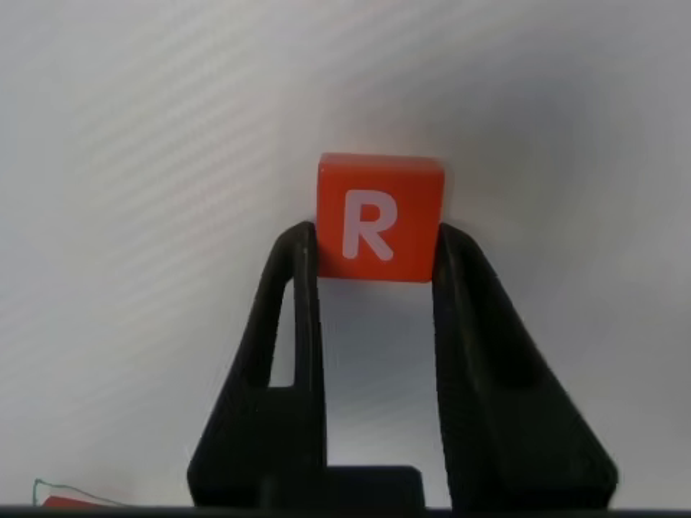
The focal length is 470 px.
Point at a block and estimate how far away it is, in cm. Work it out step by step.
Pixel: (379, 192)
Edge pixels: (317, 215), (439, 220)
Size in the image = sqrt((439 - 317)^2 + (220 - 215)^2) = 122 px
Physical size: about 2.9 cm
Distance = focal length * physical size / size in the image = 470 * 2.9 / 122 = 11.2 cm
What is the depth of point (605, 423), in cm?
15.1
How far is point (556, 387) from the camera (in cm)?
7.7
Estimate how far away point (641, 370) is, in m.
0.142
